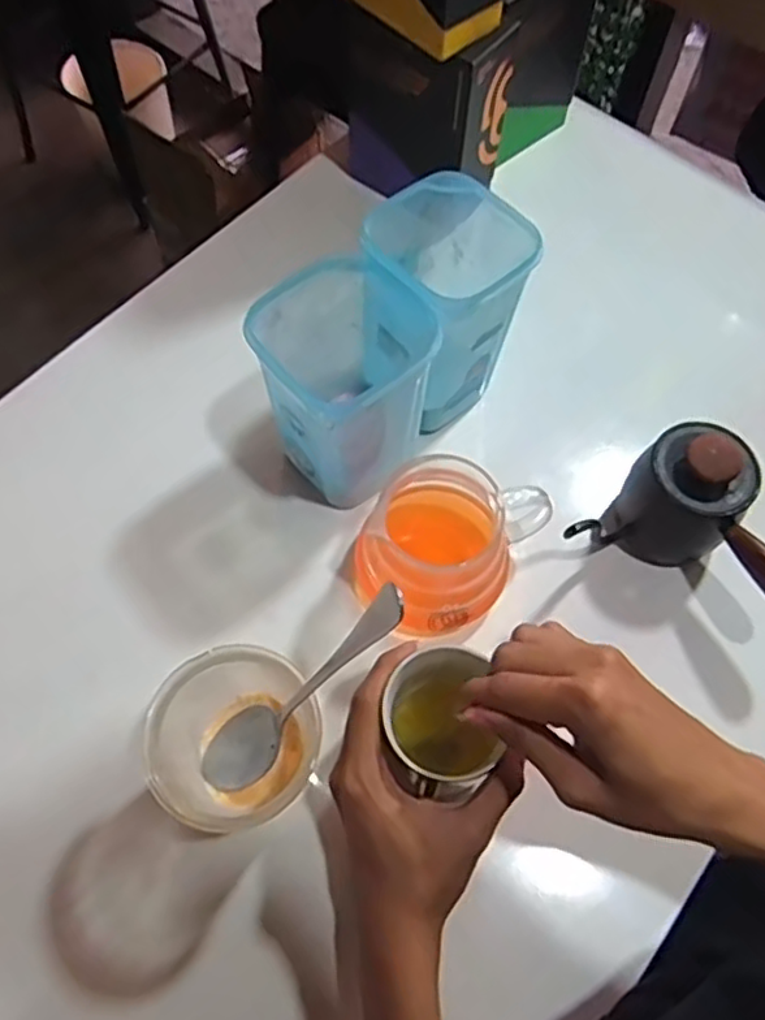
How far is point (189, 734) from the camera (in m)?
0.388
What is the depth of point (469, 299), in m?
0.482
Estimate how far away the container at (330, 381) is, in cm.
51.0
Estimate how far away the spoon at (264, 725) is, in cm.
39.4
